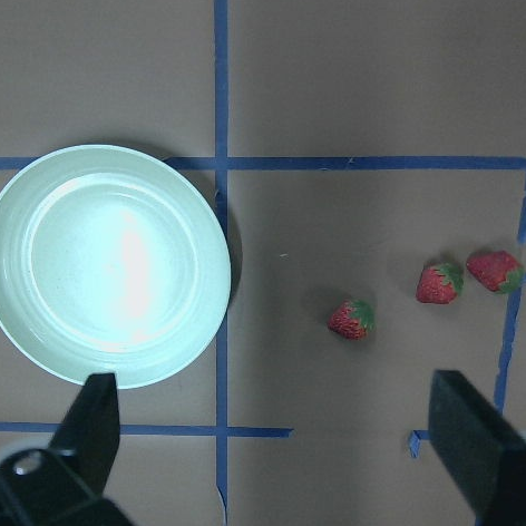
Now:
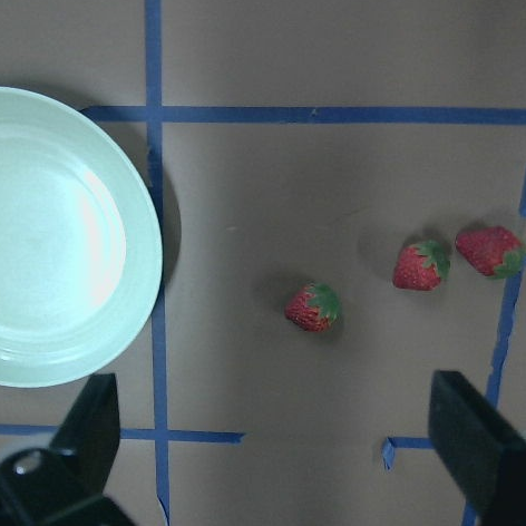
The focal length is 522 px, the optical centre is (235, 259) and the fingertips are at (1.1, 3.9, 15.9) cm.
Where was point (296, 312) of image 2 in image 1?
[339, 323]
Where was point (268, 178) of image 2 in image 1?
[312, 214]
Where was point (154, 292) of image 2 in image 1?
[222, 309]
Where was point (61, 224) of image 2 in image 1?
[143, 253]
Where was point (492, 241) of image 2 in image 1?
[496, 263]
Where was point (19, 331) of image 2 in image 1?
[107, 343]
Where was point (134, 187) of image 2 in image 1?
[206, 221]
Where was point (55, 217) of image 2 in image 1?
[137, 247]
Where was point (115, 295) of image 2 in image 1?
[187, 311]
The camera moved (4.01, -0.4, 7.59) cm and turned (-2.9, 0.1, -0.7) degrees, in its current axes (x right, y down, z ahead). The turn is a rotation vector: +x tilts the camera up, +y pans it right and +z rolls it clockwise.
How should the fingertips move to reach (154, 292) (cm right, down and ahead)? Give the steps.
Match in image 1: (222, 309)
Lens distortion: small
Without the rotation = (222, 309) rotated by (2.9, -0.1, 0.7) degrees = (221, 282)
Shift in x = 221 − 154 = 67 px
Pixels from centre = 221 − 235 = -14 px
Depth = (focal length × move right − pixels from centre × move ahead) ÷ shift = (522 × 4.01 − (-14) × 7.59) ÷ 67 = (2093.22 − (-106.26)) ÷ 67 = 2199.48 ÷ 67 = 32.8 cm
Right of the camera = (x − centre x) × depth ÷ focal length = (154 − 235) × 32.8 ÷ 522 = -5.1 cm
Down from the camera = (y − centre y) × depth ÷ focal length = (292 − 259) × 32.8 ÷ 522 = 2.1 cm
Offset = (right, down, depth) − fingertips = (-5.1, 2.1, 32.8) − (1.1, 3.9, 15.9) = (-6.2, -1.8, 16.9) cm
Is that point where the fingertips would close? no
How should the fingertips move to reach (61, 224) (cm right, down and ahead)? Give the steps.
Match in image 1: (143, 253)
Lens distortion: small
Without the rotation = (143, 253) rotated by (2.9, -0.1, 0.7) degrees = (142, 225)
Shift in x = 142 − 61 = 81 px
Pixels from centre = 142 − 235 = -93 px
Depth = (focal length × move right − pixels from centre × move ahead) ÷ shift = (522 × 4.01 − (-93) × 7.59) ÷ 81 = (2093.22 − (-705.87)) ÷ 81 = 2799.09 ÷ 81 = 34.6 cm
Right of the camera = (x − centre x) × depth ÷ focal length = (61 − 235) × 34.6 ÷ 522 = -11.5 cm
Down from the camera = (y − centre y) × depth ÷ focal length = (224 − 259) × 34.6 ÷ 522 = -2.3 cm
Offset = (right, down, depth) − fingertips = (-11.5, -2.3, 34.6) − (1.1, 3.9, 15.9) = (-12.6, -6.2, 18.7) cm
Is that point where the fingertips would close? no
